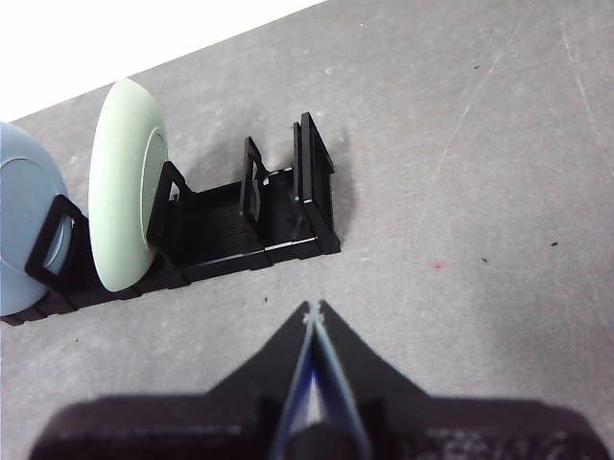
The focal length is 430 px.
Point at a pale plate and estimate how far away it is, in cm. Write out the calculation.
Pixel: (129, 150)
Edges: (112, 291), (138, 84)
Size in pixels = √((138 − 112)² + (291 − 84)²) = 209 px
Actual size ≈ 18.2 cm
Distance = focal length × actual size / size in pixels = 430 × 18.2 / 209 = 37.4 cm
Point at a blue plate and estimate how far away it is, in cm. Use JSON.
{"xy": [31, 177], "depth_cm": 45.2}
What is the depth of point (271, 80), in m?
0.624
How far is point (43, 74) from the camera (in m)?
0.789
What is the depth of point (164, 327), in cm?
42.9
